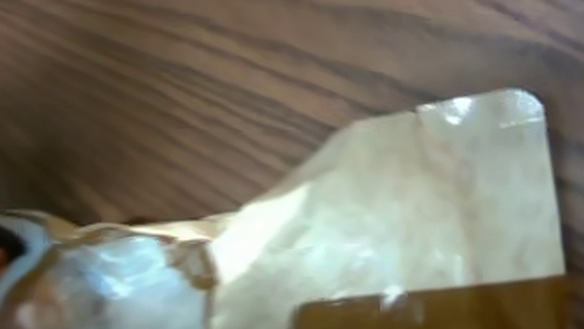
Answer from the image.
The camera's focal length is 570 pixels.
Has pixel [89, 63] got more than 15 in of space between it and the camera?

no

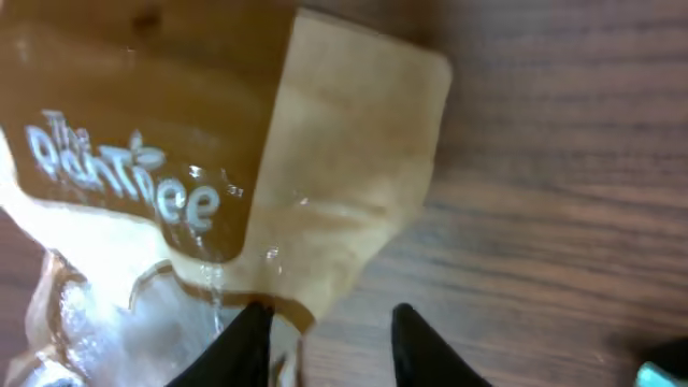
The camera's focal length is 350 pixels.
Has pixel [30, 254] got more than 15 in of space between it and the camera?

no

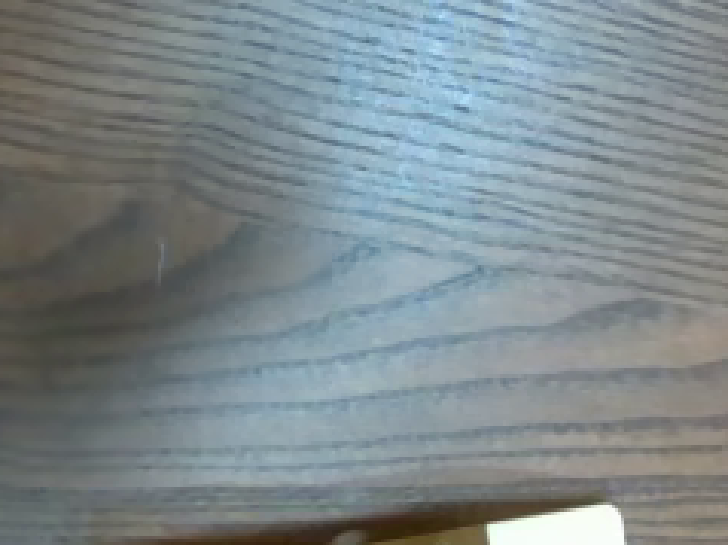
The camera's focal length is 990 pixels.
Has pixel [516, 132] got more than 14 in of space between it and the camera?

no

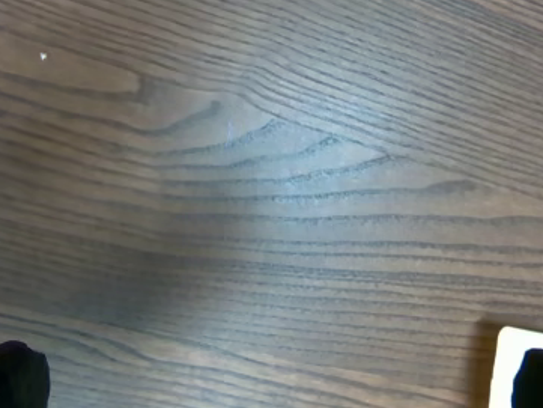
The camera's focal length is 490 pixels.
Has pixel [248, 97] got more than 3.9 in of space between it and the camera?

yes

